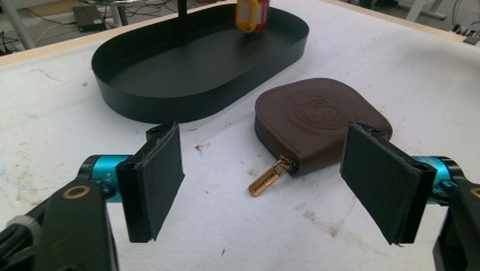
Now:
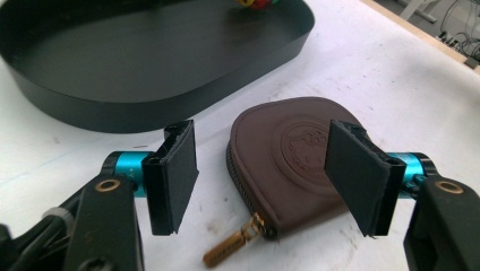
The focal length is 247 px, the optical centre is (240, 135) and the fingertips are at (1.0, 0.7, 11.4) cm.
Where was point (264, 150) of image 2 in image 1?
[280, 114]
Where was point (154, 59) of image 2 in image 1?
[189, 76]
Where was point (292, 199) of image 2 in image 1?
[307, 140]
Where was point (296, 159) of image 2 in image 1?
[305, 117]
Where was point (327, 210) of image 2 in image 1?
[338, 146]
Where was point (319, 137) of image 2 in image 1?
[322, 102]
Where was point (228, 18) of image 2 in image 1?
[237, 42]
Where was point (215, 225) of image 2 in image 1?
[254, 171]
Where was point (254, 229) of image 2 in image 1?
[282, 166]
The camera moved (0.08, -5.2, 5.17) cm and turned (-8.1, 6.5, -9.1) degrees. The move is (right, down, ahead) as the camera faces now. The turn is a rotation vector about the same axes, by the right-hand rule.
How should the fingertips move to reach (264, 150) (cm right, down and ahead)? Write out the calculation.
In image 1: (280, 114)
Lens distortion: small
Corrected for the turn = (280, 114) rotated by (8.1, -6.5, 9.1) degrees = (258, 83)
Shift in y = 83 − 150 = -67 px
Pixels from centre = 83 − 135 = -52 px
Depth = (focal length × move down − pixels from centre × move ahead) ÷ shift = (247 × (-5.2) − (-52) × 5.17) ÷ (-67) = (-1284.4 − (-268.84)) ÷ (-67) = -1015.56 ÷ (-67) = 15.2 cm
Right of the camera = (x − centre x) × depth ÷ focal length = (264 − 240) × 15.2 ÷ 247 = 1.5 cm
Down from the camera = (y − centre y) × depth ÷ focal length = (150 − 135) × 15.2 ÷ 247 = 0.9 cm
Offset = (right, down, depth) − fingertips = (1.5, 0.9, 15.2) − (1.0, 0.7, 11.4) = (0.5, 0.2, 3.8) cm
Between the fingers? no
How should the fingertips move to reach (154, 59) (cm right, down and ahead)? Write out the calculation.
In image 1: (189, 76)
Lens distortion: small
Corrected for the turn = (189, 76) rotated by (8.1, -6.5, 9.1) degrees = (170, 25)
Shift in y = 25 − 59 = -34 px
Pixels from centre = 25 − 135 = -110 px
Depth = (focal length × move down − pixels from centre × move ahead) ÷ shift = (247 × (-5.2) − (-110) × 5.17) ÷ (-34) = (-1284.4 − (-568.7)) ÷ (-34) = -715.7 ÷ (-34) = 21.1 cm
Right of the camera = (x − centre x) × depth ÷ focal length = (154 − 240) × 21.1 ÷ 247 = -7.3 cm
Down from the camera = (y − centre y) × depth ÷ focal length = (59 − 135) × 21.1 ÷ 247 = -6.5 cm
Offset = (right, down, depth) − fingertips = (-7.3, -6.5, 21.1) − (1.0, 0.7, 11.4) = (-8.3, -7.2, 9.7) cm
Between the fingers? no
